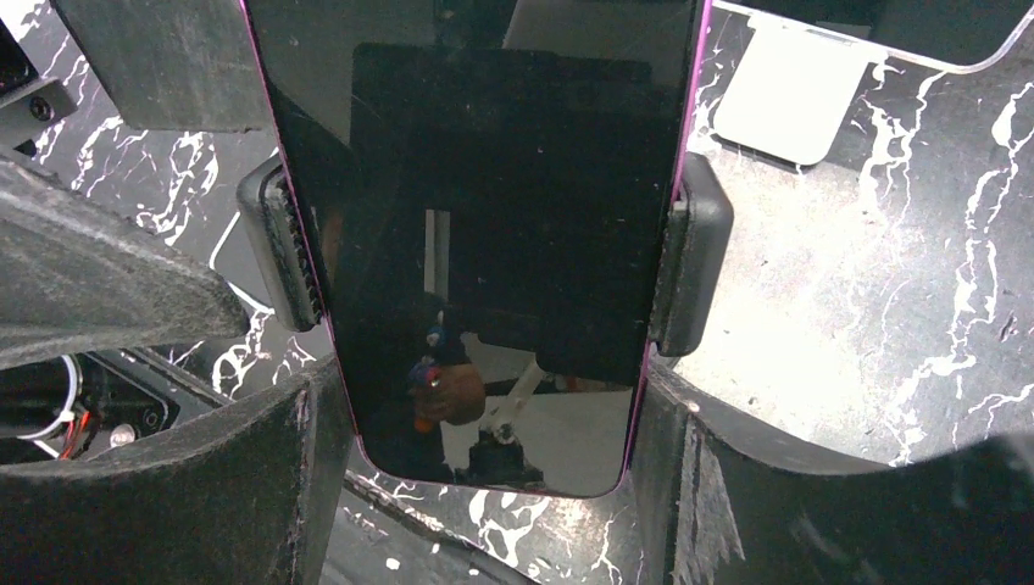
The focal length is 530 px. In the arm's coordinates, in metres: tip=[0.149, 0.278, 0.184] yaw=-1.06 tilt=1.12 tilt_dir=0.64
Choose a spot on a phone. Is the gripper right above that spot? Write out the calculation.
Phone: pixel (479, 118)
Spot straight below the gripper: (490, 360)
Gap right in the image ≈ 0.019 m, after correcting for the viewing angle (in raw pixels, the point is left of the landing spot)
Gap up in the image ≈ 0.033 m
Image right, in the arm's axes = (cos(yaw), sin(yaw)) = (cos(-1.06), sin(-1.06)) = (0.489, -0.872)
Image up, in the arm's axes = (-sin(yaw), cos(yaw)) = (0.872, 0.489)
Move = gap right * image right + gap up * image up = 0.019 * (0.489, -0.872) + 0.033 * (0.872, 0.489) = (0.038, 0.000) m
Goal = tip + move = (0.149, 0.278) + (0.038, 0.000) = (0.187, 0.278) m
Distance to move = sqrt(0.038^2 + 0.000^2) = 0.038 m
Lined up (within 0.02 m)? 0.038 >= 0.02, so no
